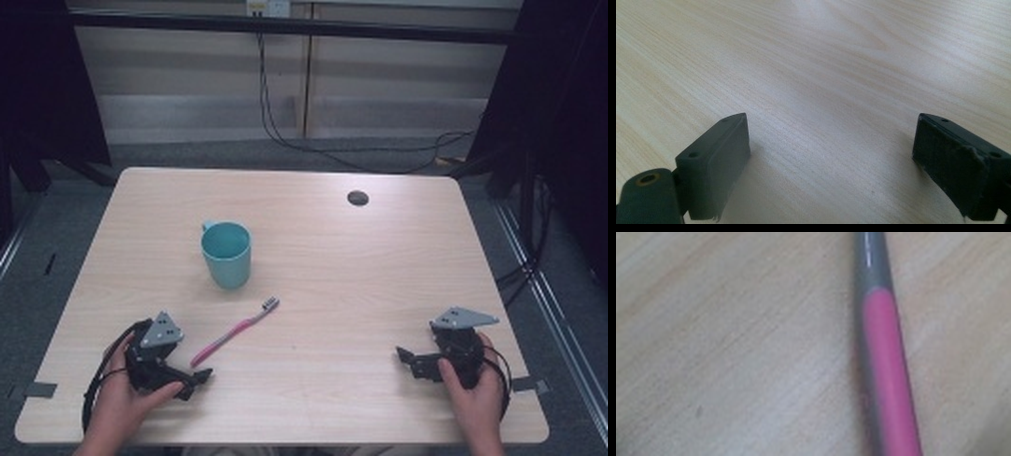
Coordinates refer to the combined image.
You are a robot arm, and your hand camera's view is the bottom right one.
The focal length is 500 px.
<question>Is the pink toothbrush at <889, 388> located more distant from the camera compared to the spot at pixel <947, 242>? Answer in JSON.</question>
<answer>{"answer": false}</answer>
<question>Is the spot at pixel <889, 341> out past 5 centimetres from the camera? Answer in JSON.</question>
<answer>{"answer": true}</answer>
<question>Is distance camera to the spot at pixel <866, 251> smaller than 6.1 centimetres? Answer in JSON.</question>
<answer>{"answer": false}</answer>
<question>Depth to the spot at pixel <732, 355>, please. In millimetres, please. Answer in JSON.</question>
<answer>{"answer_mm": 112}</answer>
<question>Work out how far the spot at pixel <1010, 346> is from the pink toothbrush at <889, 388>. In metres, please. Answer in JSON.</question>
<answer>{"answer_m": 0.037}</answer>
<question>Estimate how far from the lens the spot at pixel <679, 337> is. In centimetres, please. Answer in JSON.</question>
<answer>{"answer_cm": 11.4}</answer>
